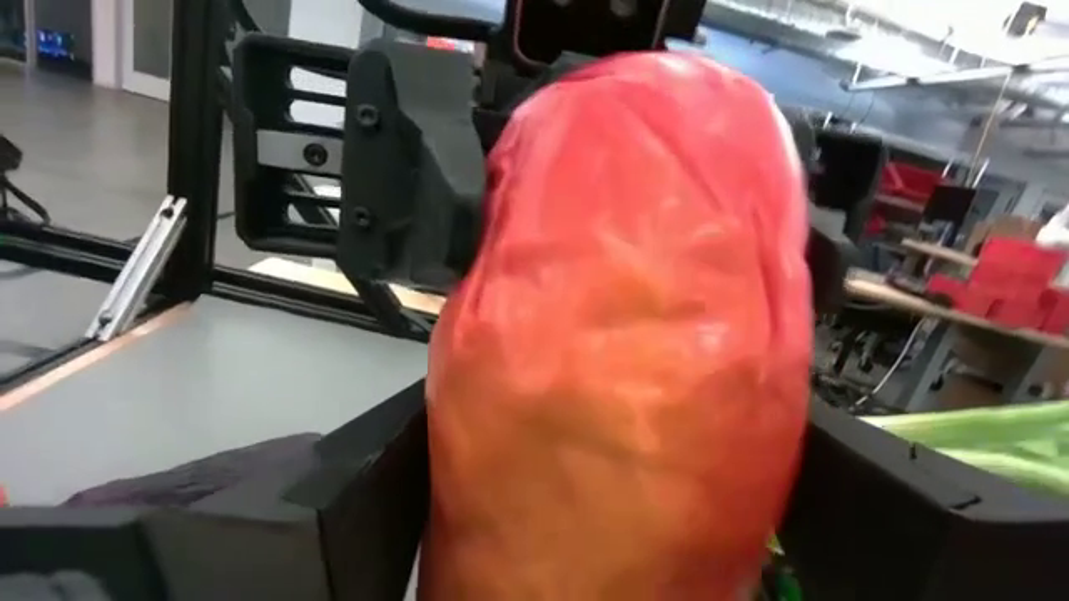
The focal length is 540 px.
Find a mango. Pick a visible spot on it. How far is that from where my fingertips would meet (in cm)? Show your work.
Where the fingertips would meet: pixel (589, 394), depth: about 10.9 cm
Mango: pixel (627, 334), depth: about 7.2 cm
Ahead = object depth - fingertip depth = 7.2 - 10.9 = -3.7 cm
Right of the fingertips: about 0.1 cm
Down from the fingertips: about -1.4 cm
Straight-line distance = sqrt(ahead^2 + right^2 + down^2) = sqrt((-3.7)^2 + 0.1^2 + (-1.4)^2) = 4.0 cm
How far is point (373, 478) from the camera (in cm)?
7.0
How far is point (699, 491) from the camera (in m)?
0.07
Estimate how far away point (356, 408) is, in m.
0.44
